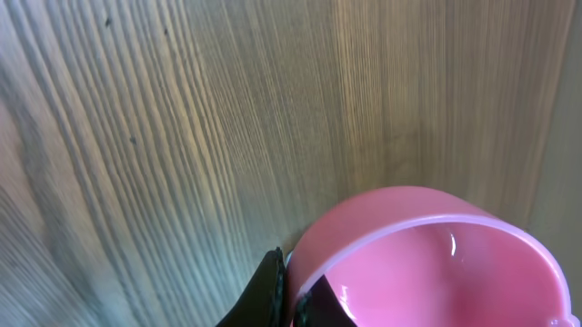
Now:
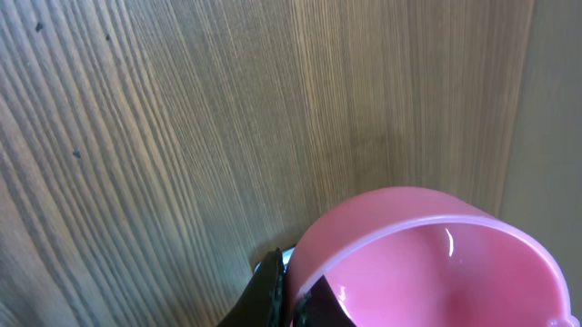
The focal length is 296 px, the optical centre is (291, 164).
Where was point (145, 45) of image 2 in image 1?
[198, 39]
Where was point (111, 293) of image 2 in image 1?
[156, 273]
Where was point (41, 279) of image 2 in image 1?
[97, 255]
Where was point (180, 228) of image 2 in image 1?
[220, 214]
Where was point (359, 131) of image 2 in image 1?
[392, 126]
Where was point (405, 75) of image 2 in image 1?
[439, 72]
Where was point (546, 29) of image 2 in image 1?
out of view
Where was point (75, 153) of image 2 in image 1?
[131, 139]
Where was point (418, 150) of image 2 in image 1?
[449, 147]
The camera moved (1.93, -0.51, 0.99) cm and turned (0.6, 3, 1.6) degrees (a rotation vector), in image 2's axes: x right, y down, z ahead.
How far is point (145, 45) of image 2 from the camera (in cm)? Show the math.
Match in image 1: (198, 39)
Lens distortion: small
Without the rotation = (198, 39) rotated by (-0.6, -3, -1.6) degrees = (178, 43)
Disparity in x = 178 - 145 = 33 px
Pixels from centre = 178 - 291 = -113 px
Depth = (focal length * move right - pixels from centre * move ahead) / disparity = (296 * 1.93 - (-113) * 0.99) / 33 = (571.28 - (-111.87)) / 33 = 683.15 / 33 = 20.7 cm
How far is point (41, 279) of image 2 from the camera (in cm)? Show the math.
Match in image 1: (97, 255)
Lens distortion: small
Without the rotation = (97, 255) rotated by (-0.6, -3, -1.6) degrees = (76, 268)
Disparity in x = 76 - 41 = 35 px
Pixels from centre = 76 - 291 = -215 px
Depth = (focal length * move right - pixels from centre * move ahead) / disparity = (296 * 1.93 - (-215) * 0.99) / 35 = (571.28 - (-212.85)) / 35 = 784.13 / 35 = 22.4 cm
